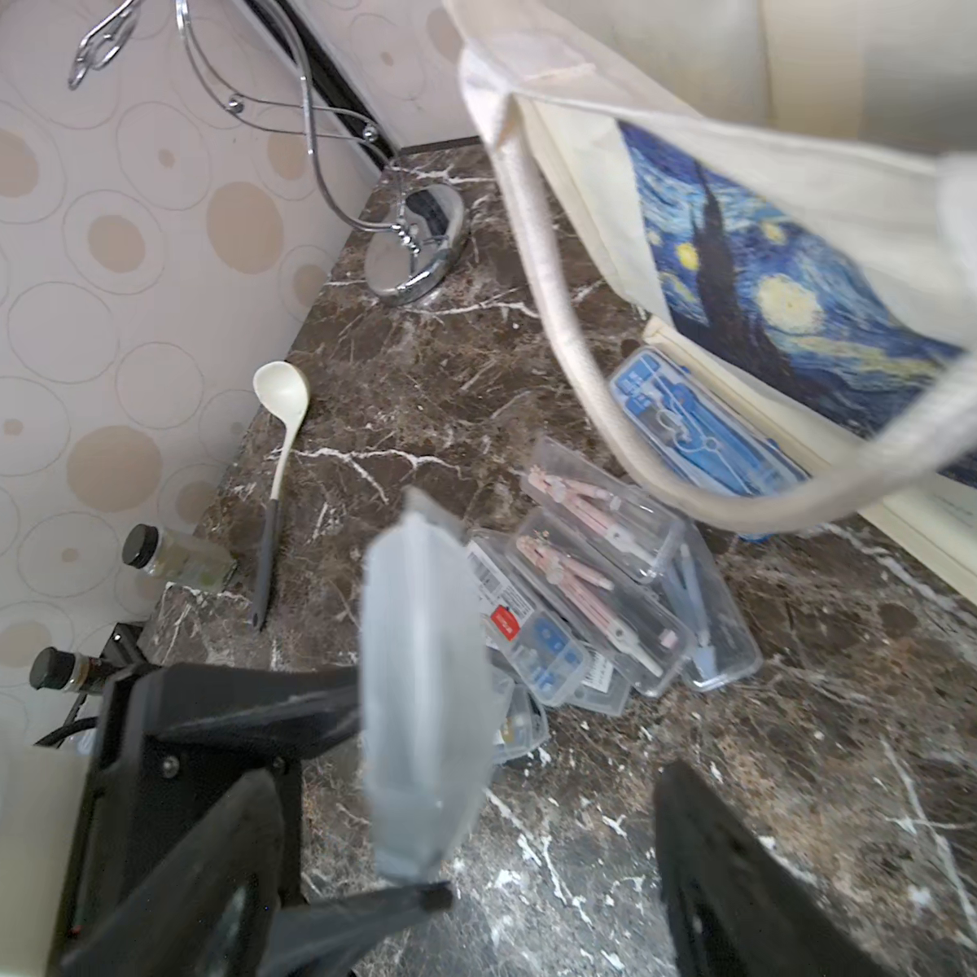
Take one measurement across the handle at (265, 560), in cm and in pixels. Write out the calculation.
True span ≈ 13.3 cm
Endpoints: (257, 629), (273, 499)
Span in pixels = sqrt((273 - 257)^2 + (629 - 499)^2) = 131 px
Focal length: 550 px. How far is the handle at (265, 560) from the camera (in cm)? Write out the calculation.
Depth = focal length * true span / span in pixels = 550 * 13.3 / 131 = 55.8 cm
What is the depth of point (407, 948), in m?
0.369
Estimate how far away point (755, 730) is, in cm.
30.4
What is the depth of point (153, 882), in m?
0.069
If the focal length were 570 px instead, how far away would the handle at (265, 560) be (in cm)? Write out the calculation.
Depth = focal length * true span / span in pixels = 570 * 13.3 / 131 = 57.9 cm
